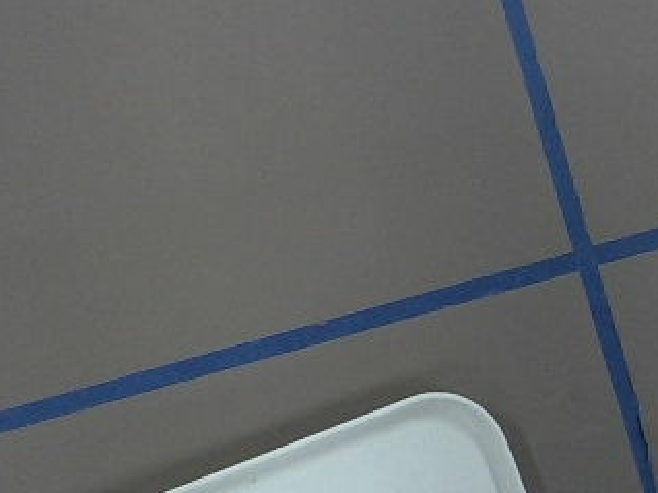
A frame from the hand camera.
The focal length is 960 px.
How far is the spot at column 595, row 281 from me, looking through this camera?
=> 0.47m
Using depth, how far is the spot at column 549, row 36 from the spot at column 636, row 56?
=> 0.04m
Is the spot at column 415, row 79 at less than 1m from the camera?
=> yes
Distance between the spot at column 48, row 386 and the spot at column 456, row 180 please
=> 0.22m
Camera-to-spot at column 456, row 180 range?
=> 0.47m
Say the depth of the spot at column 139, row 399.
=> 0.45m
